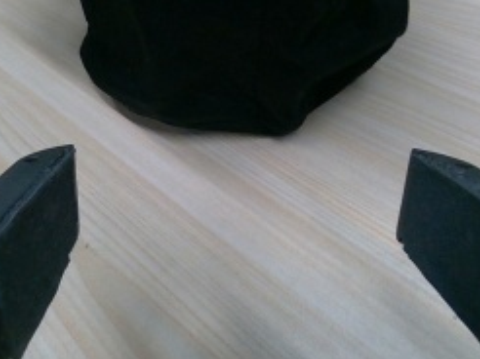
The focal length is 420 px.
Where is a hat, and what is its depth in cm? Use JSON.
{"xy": [233, 10], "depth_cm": 15.2}
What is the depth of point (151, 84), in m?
0.183
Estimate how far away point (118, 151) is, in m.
0.189
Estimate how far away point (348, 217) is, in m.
0.162
